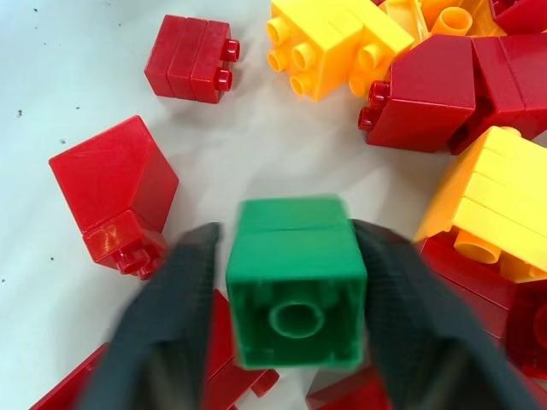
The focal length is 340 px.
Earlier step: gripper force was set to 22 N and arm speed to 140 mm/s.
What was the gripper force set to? The gripper force was set to 22 N.
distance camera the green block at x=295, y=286 72 mm
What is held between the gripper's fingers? A toy building block
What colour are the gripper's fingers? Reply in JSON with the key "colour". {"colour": "black"}
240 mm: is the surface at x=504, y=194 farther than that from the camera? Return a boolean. false
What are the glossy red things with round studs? They are plastic toy building blocks.
